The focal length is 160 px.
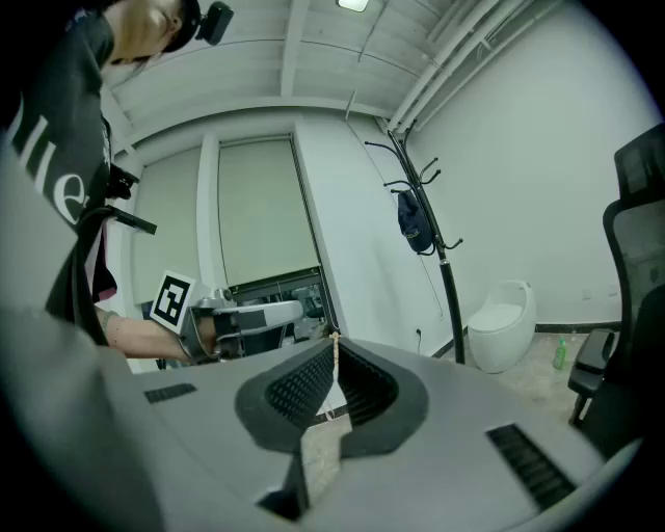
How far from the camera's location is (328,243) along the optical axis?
1123mm

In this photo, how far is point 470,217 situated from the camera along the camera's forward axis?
134.3cm

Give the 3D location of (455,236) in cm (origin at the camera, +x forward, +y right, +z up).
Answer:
(156.7, 142.8, 31.0)

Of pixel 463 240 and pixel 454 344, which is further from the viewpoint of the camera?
pixel 463 240

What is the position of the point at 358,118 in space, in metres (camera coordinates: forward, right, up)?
(1.483, 0.298, 1.728)

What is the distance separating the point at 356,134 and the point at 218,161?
144.1 cm

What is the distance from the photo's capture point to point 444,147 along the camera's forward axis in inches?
51.91

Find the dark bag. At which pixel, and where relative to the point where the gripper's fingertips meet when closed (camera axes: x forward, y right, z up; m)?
[414,224], offset (0.546, 0.366, 0.223)

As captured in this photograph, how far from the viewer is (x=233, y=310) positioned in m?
0.15

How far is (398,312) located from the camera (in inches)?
47.12

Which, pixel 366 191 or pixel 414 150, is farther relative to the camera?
pixel 414 150

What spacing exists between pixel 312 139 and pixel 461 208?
67.34 inches

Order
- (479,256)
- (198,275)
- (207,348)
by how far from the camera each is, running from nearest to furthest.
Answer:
(207,348) → (198,275) → (479,256)

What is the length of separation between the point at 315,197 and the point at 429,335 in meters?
1.55

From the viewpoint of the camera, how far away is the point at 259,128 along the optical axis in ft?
3.93

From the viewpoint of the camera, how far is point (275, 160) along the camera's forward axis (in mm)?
1322

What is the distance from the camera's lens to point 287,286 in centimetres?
124.7

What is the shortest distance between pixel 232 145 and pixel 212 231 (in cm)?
100.7
